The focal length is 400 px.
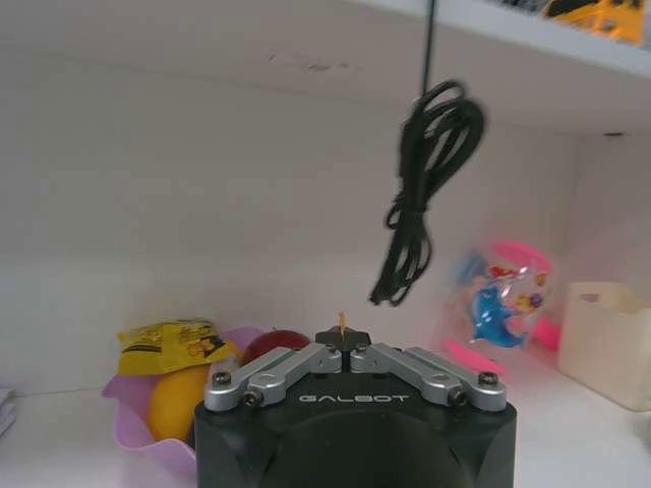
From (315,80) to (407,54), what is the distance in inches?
4.64

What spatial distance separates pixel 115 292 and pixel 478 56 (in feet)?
1.289

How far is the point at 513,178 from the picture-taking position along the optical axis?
1.862 ft

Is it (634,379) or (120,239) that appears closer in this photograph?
(120,239)

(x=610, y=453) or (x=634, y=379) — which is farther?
(x=634, y=379)

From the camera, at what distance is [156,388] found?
34.1 cm

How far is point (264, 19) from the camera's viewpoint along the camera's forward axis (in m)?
0.235

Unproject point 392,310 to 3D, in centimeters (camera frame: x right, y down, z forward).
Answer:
(9.5, 8.5, 53.9)

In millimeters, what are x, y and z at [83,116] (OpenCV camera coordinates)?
(-224, -124, 370)

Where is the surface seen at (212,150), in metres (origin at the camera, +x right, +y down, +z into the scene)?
(-0.115, -0.102, 0.417)

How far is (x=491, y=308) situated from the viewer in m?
0.490

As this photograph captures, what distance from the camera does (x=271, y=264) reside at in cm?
46.4

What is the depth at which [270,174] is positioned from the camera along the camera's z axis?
443 millimetres

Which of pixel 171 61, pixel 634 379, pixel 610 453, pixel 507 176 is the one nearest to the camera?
pixel 171 61

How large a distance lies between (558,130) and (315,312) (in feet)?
1.388

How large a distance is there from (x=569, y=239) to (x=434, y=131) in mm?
549

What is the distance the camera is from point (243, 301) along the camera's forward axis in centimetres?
46.1

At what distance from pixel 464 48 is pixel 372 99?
0.187 meters

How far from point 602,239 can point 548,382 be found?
0.760 ft

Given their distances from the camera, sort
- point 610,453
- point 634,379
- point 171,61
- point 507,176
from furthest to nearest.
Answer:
point 507,176, point 634,379, point 610,453, point 171,61

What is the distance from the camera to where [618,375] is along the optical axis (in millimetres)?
459

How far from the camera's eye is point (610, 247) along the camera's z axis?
0.566 meters

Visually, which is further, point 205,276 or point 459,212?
point 459,212
